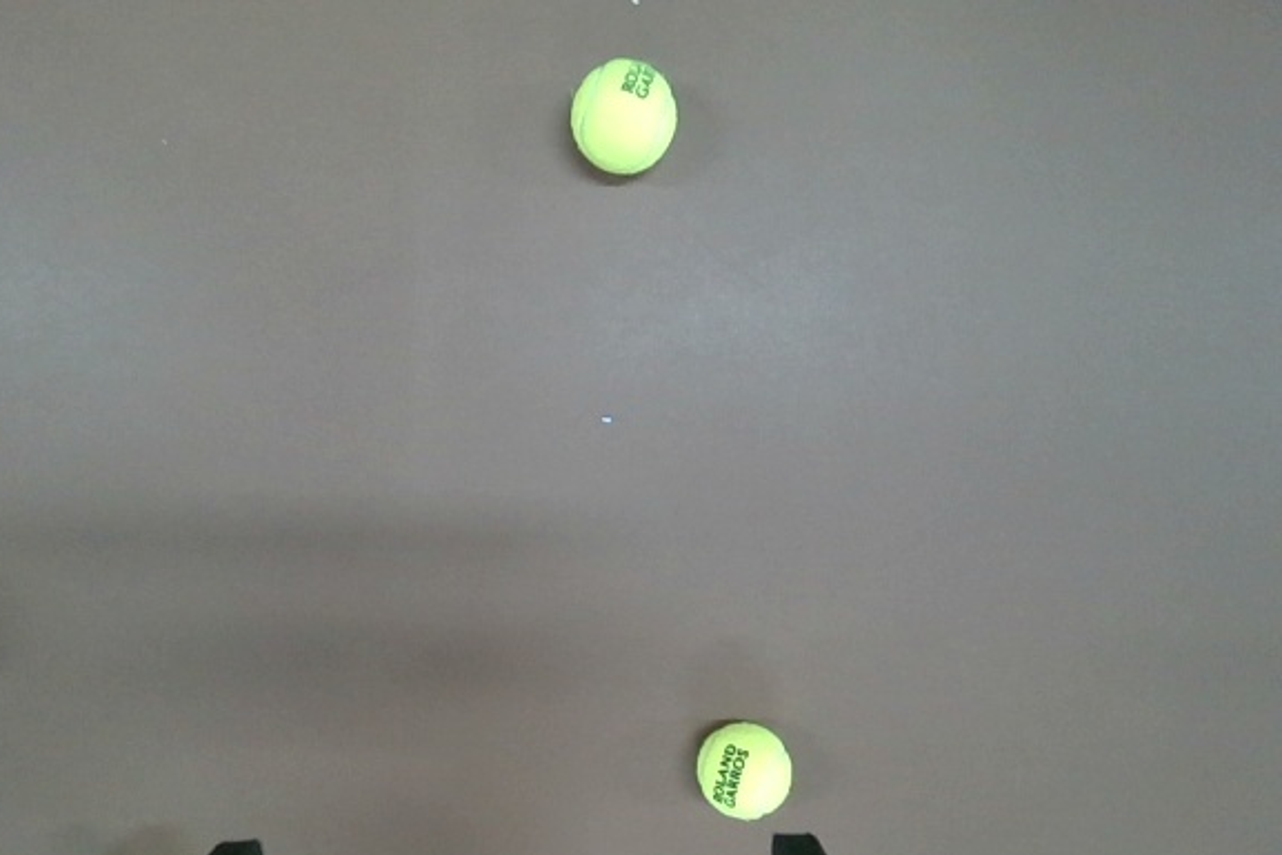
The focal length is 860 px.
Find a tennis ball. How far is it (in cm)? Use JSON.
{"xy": [623, 109], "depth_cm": 53.2}
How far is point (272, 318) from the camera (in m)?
0.61
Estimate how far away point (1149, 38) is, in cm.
57.4
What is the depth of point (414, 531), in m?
0.64
